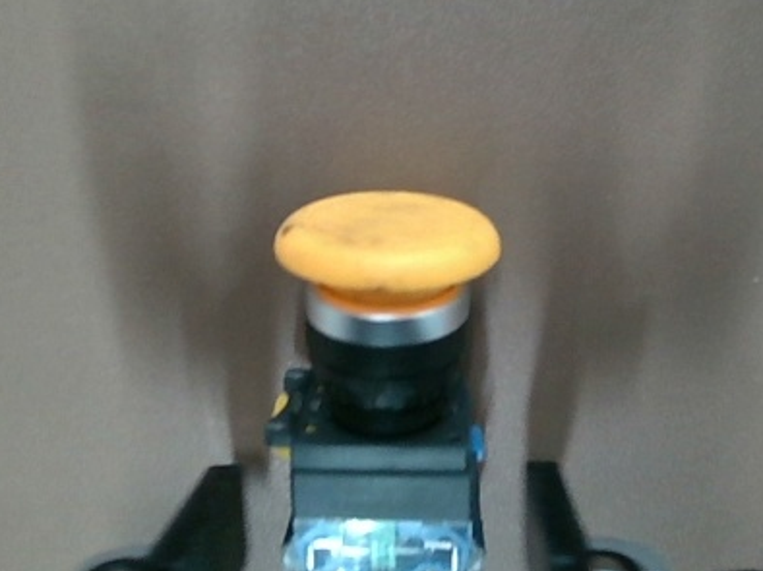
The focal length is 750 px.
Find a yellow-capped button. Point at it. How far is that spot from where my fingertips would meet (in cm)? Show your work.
Where the fingertips would meet: pixel (385, 499), depth ≈ 16.4 cm
Yellow-capped button: pixel (376, 246), depth ≈ 12.1 cm
Ahead = object depth - fingertip depth = 12.1 - 16.4 = -4.3 cm
Right of the fingertips ≈ 0.1 cm
Down from the fingertips ≈ -5.7 cm
Total distance = √(ahead² + right² + down²) = √((-4.3)² + 0.1² + (-5.7)²) = 7.1 cm
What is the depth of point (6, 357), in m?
0.16
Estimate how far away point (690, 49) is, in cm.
14.0
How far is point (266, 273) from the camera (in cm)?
15.2
